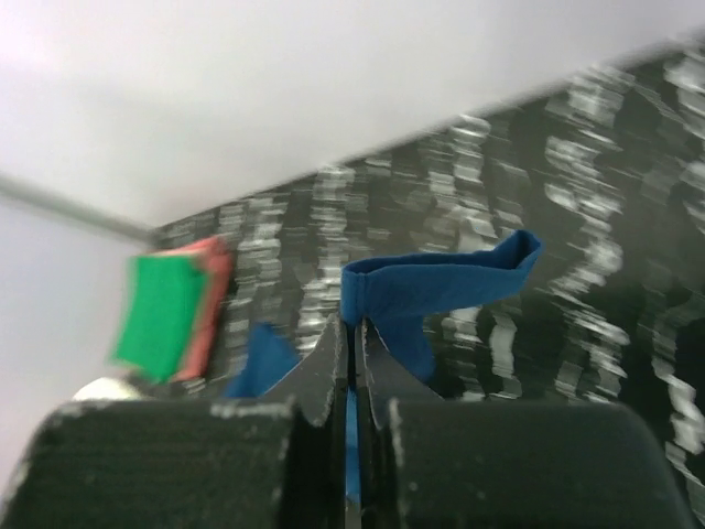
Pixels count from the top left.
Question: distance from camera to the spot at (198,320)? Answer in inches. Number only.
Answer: 28

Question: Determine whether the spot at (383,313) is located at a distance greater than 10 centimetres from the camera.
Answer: Yes.

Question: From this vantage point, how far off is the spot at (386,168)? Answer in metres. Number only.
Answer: 0.58

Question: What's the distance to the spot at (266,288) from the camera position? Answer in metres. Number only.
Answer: 0.66

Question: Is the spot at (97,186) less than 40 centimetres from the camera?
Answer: No.

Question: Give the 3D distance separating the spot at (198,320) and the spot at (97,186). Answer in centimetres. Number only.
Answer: 31

